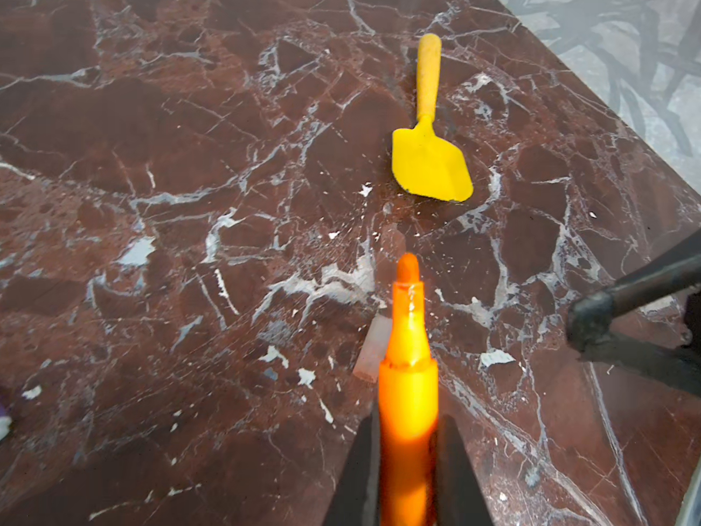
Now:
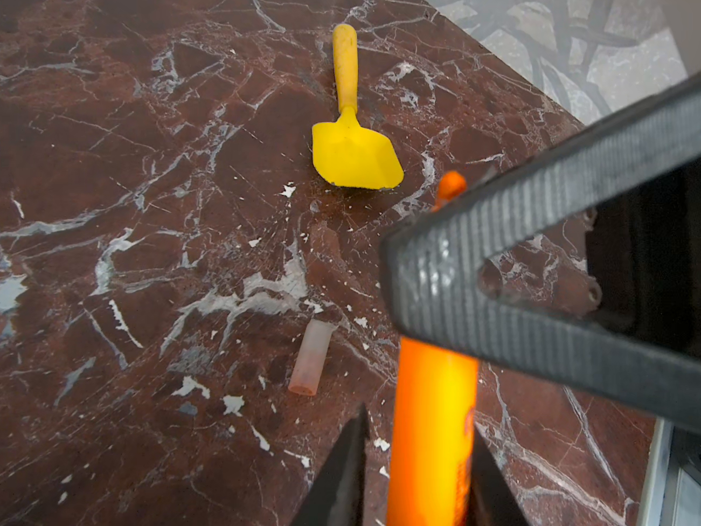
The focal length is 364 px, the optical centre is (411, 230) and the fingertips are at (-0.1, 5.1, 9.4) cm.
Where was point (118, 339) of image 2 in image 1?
[220, 304]
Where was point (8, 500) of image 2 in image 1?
[136, 420]
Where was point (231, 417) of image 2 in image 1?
[304, 388]
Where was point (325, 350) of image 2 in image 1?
[386, 344]
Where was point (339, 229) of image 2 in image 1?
[407, 233]
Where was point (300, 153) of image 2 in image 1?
[378, 155]
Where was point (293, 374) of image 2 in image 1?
[358, 361]
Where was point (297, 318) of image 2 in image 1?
[364, 310]
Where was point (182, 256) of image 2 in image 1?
[274, 239]
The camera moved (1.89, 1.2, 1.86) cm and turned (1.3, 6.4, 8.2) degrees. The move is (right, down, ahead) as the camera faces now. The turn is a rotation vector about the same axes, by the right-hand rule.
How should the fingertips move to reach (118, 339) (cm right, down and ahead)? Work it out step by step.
Match in image 1: (220, 304)
Lens distortion: small
Corrected for the turn = (220, 304) rotated by (-1.3, -6.4, -8.2) degrees = (178, 349)
Parallax in x = 178 - 118 = 60 px
Pixels from centre = 178 - 411 = -233 px
Depth = (focal length × move right - pixels from centre × move ahead) / parallax = (364 × 1.89 - (-233) × 1.86) / 60 = (687.96 - (-433.38)) / 60 = 1121.34 / 60 = 18.7 cm
Right of the camera ≈ -15.1 cm
Down from the camera ≈ 5.2 cm
From the fingertips = (right, down, depth) - fingertips = (-15.1, 5.2, 18.7) - (-0.1, 5.1, 9.4) = (-15.0, 0.1, 9.3) cm
Would the fingertips close on that exact spot? no
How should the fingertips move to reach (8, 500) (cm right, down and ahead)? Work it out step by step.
Match in image 1: (136, 420)
Lens distortion: small
Corrected for the turn = (136, 420) rotated by (-1.3, -6.4, -8.2) degrees = (97, 494)
Parallax in x = 97 - 8 = 89 px
Pixels from centre = 97 - 411 = -314 px
Depth = (focal length × move right - pixels from centre × move ahead) / parallax = (364 × 1.89 - (-314) × 1.86) / 89 = (687.96 - (-584.04)) / 89 = 1272 / 89 = 14.3 cm
Right of the camera ≈ -15.9 cm
Down from the camera ≈ 9.9 cm
From the fingertips = (right, down, depth) - fingertips = (-15.9, 9.9, 14.3) - (-0.1, 5.1, 9.4) = (-15.8, 4.8, 4.9) cm
Would the fingertips close on that exact spot? no
